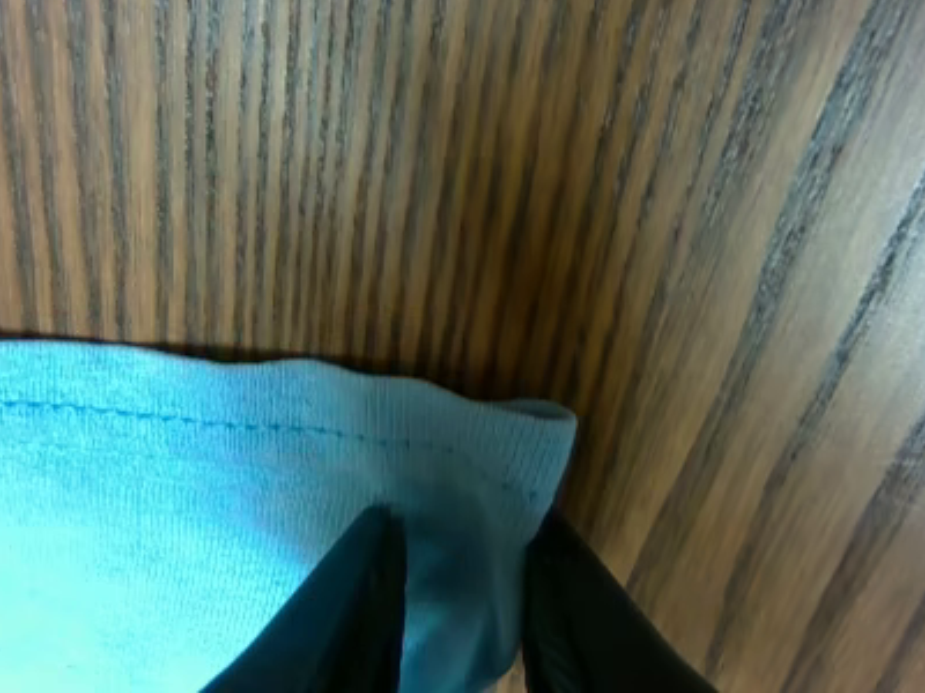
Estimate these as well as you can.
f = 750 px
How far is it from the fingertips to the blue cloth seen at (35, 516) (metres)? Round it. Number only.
0.06
